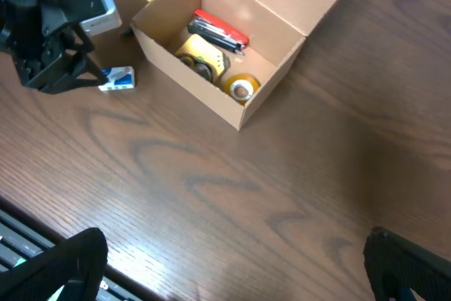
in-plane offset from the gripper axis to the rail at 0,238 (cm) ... left 30.7, down 18.4
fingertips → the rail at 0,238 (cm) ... 41.0
